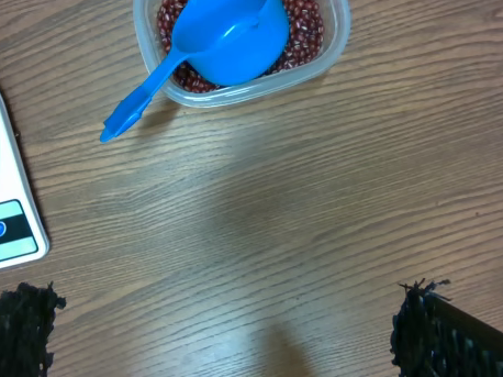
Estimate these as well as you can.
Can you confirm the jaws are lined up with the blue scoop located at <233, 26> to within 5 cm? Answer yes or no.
No.

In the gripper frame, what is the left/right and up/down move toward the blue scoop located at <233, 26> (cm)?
To line the gripper up with the blue scoop located at <233, 26> in its own frame, it should move 0.2 cm to the right and 6.4 cm up.

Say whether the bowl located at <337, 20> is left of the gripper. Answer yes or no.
No.

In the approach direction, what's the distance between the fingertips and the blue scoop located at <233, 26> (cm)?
The blue scoop located at <233, 26> is 18.9 cm ahead.

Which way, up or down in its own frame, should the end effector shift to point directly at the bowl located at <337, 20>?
In the gripper's frame, pointing straight at the bowl located at <337, 20> requires the gripper to move up.

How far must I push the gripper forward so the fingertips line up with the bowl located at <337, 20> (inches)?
It's 8.9 in.

